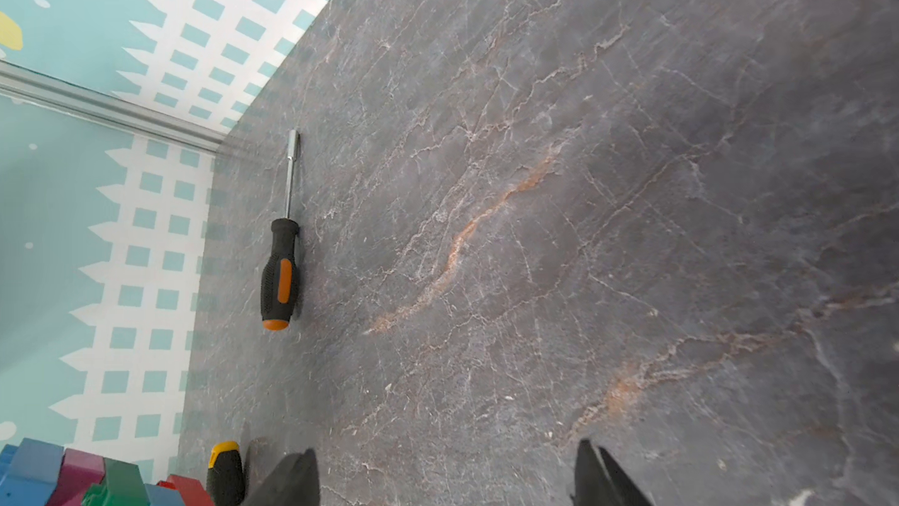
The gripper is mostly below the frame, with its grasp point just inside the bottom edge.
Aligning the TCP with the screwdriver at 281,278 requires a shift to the left.
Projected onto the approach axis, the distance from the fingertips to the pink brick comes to 83 mm.
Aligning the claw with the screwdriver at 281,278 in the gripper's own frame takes 144 mm to the left and 106 mm down.
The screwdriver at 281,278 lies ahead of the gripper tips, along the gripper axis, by 266 mm.
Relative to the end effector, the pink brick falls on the left.
